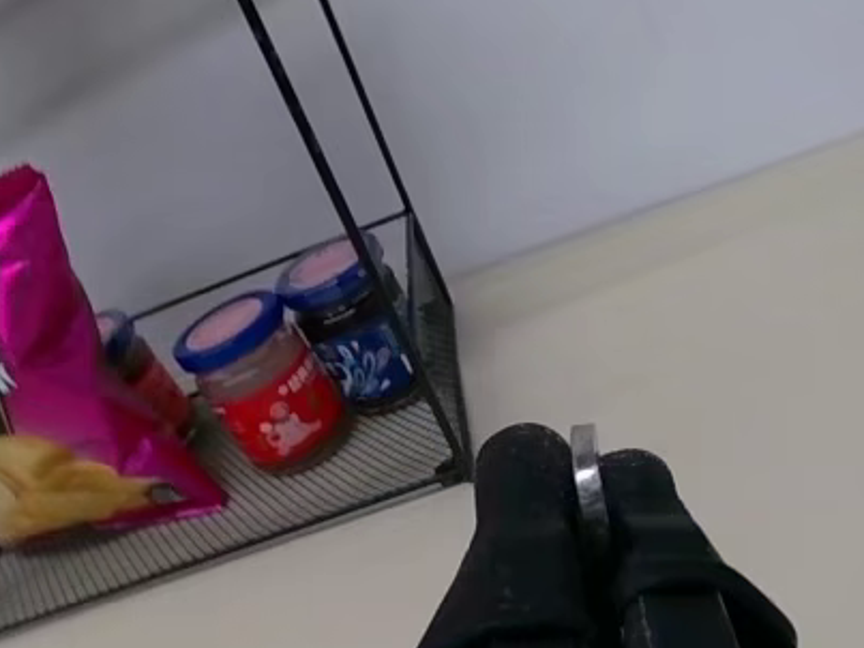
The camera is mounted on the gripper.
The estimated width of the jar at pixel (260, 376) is 5.6 cm.
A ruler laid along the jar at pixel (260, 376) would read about 9.3 cm.
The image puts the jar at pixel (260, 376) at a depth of 41.2 cm.
